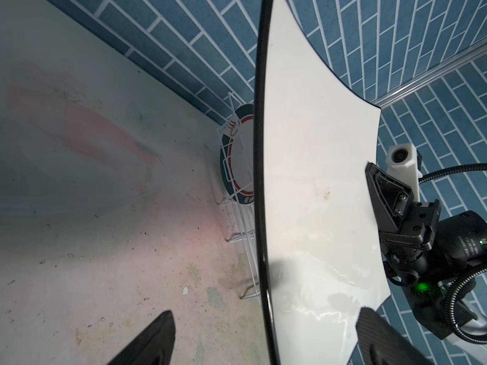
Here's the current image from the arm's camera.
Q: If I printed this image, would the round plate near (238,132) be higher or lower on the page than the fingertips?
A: higher
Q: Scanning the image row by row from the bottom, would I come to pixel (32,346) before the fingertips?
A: yes
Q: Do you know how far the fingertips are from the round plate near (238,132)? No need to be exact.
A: 41 centimeters
